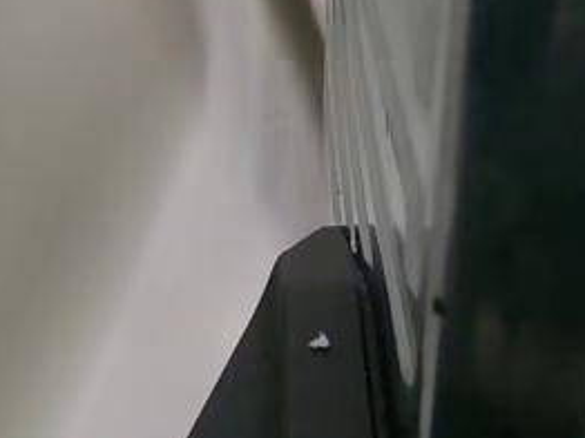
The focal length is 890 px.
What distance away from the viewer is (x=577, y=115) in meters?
0.043

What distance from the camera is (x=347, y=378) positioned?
0.224 feet

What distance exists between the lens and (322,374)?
0.226 ft

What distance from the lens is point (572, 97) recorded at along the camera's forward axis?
0.043 m

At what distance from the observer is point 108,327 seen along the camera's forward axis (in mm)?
206
